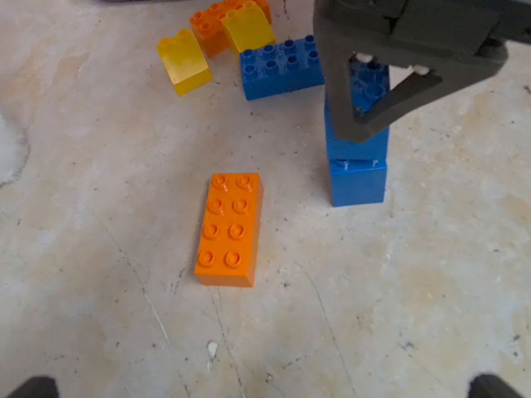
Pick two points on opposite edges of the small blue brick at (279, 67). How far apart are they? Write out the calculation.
Real span ≈ 3.6 cm
Opposite edges: (274, 44), (285, 92)
Span in the image = √((285 − 274)² + (92 − 44)²) = 49 px
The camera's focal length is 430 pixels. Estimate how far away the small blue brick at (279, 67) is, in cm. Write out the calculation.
Depth = focal length × real span / span in the image = 430 × 3.6 / 49 = 31.6 cm
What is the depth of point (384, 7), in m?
0.122
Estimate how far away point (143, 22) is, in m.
0.406
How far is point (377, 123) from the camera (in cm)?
19.8
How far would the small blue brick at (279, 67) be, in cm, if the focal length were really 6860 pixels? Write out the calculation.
Depth = focal length × real span / span in the image = 6860 × 3.6 / 49 = 504.0 cm
